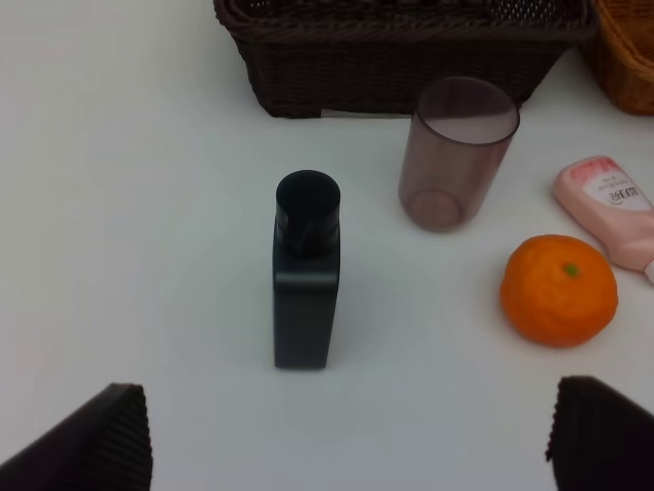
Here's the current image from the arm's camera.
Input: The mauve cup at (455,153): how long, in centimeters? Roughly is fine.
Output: about 11 centimeters
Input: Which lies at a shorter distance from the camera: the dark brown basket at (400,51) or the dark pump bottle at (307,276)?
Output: the dark pump bottle
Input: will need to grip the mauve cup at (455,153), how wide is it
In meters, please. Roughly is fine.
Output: about 0.06 meters
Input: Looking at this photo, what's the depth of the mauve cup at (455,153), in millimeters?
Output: about 388 millimeters
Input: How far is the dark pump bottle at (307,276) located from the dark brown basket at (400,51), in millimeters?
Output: about 244 millimeters
